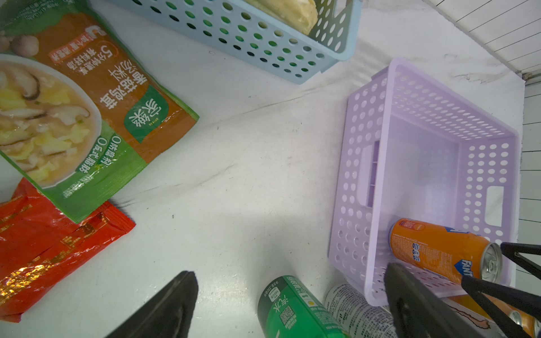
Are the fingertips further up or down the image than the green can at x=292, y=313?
Up
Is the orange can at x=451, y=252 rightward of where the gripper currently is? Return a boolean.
True
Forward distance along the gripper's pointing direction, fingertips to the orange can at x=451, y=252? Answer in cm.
Roughly 9.9 cm
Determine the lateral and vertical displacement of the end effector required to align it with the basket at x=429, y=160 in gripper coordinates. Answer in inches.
11.1 in to the right, then 2.3 in down
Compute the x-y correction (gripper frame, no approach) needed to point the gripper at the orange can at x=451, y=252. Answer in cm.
20.6 cm to the right, then 9.8 cm down
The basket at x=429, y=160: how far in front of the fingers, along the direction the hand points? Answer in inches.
Roughly 10.5 in
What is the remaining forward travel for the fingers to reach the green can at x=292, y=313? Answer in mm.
Roughly 41 mm
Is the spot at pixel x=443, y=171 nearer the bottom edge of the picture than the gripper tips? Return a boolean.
False
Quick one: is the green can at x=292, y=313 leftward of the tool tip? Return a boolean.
False
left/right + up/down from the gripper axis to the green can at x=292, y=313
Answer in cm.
1.1 cm to the right, then 10.9 cm down
